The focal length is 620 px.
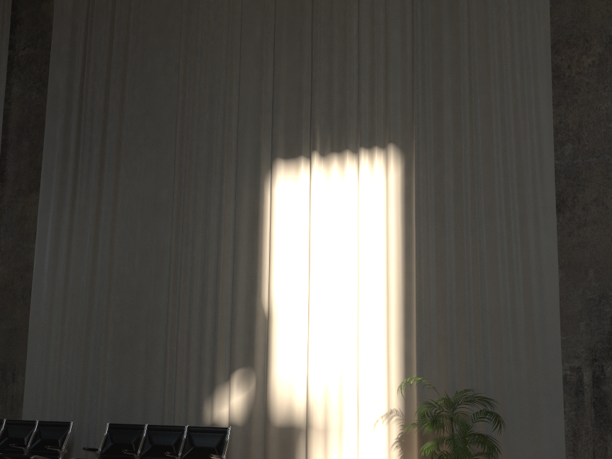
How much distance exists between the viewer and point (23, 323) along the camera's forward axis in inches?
392

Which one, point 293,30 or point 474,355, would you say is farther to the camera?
point 293,30

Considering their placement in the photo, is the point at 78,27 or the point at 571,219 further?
the point at 78,27

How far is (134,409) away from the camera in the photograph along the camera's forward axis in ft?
28.2

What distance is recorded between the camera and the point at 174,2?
10167 mm

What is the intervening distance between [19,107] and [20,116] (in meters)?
0.18

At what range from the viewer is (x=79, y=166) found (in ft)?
32.9

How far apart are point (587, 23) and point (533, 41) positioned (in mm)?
656

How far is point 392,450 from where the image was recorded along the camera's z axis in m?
7.15

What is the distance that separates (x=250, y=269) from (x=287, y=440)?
2356mm

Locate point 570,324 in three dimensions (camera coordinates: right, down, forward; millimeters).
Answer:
(3018, 1074, 7040)

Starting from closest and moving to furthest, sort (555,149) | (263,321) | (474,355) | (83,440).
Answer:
(474,355) → (555,149) → (263,321) → (83,440)

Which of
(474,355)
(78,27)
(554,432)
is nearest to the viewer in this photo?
(554,432)

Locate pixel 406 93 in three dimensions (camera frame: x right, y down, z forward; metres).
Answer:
(1.28, -1.72, 8.37)

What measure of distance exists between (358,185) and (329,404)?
2.84m

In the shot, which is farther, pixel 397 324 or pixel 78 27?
pixel 78 27

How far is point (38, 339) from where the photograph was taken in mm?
9557

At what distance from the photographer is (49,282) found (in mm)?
9697

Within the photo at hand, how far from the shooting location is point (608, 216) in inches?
284

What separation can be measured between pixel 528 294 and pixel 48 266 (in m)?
7.10

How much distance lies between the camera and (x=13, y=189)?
35.2ft

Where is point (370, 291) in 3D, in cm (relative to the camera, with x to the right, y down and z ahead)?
(82, 78, 782)

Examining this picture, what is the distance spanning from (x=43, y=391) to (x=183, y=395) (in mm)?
2482
